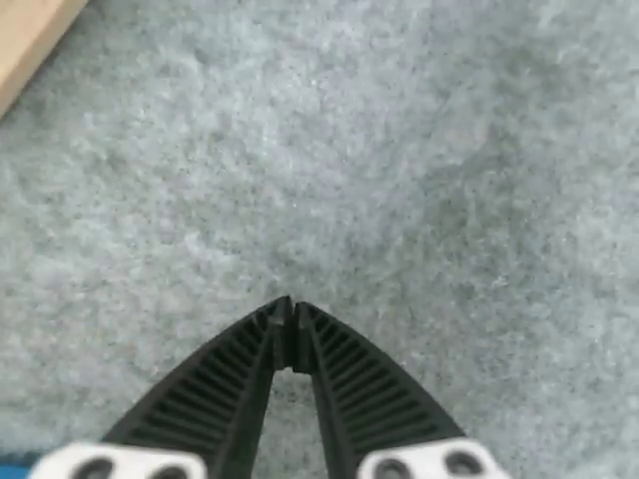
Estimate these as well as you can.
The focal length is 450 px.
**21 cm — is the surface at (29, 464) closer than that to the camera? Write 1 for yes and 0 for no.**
1

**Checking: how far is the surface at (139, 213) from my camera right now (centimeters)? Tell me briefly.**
12.2 cm, roughly.

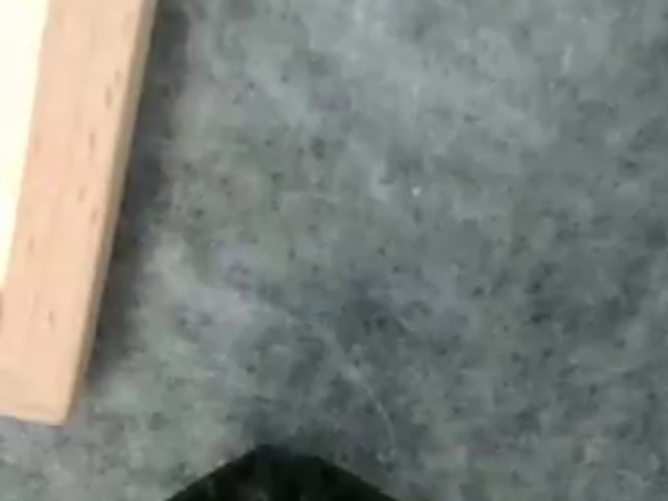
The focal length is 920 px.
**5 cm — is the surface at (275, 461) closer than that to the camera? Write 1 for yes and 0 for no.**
0

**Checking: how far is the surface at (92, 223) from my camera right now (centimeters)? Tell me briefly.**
10.1 cm, roughly.

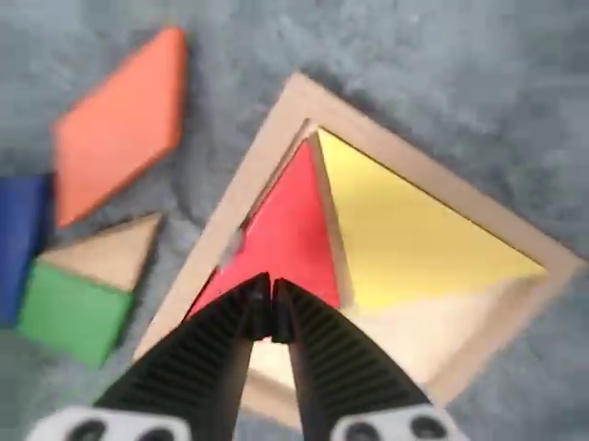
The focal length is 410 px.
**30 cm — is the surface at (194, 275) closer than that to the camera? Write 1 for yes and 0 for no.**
1

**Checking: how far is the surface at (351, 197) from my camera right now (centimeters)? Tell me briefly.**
13.7 cm, roughly.

